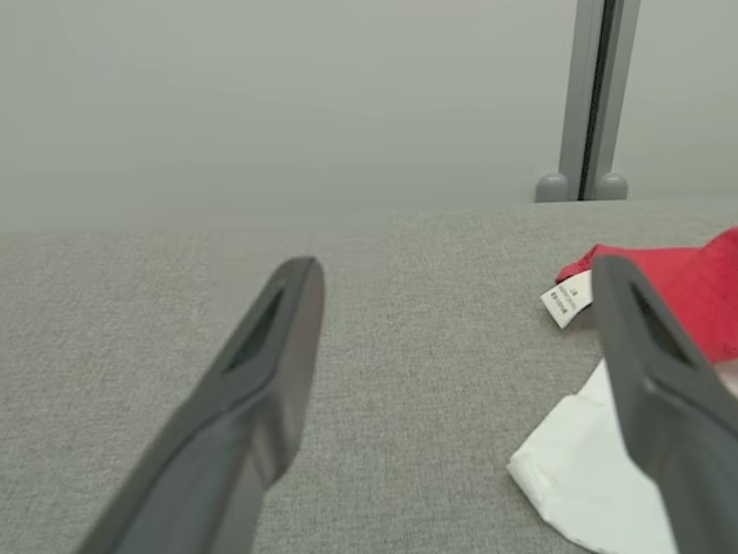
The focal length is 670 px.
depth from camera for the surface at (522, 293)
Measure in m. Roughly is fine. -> About 0.36 meters from the camera.
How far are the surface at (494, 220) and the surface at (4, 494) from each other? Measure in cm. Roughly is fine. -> It comes to 30 centimeters.
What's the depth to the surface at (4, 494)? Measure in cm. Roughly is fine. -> Somewhere near 28 centimeters.
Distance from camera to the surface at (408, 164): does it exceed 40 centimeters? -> yes
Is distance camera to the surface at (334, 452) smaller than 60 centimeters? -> yes
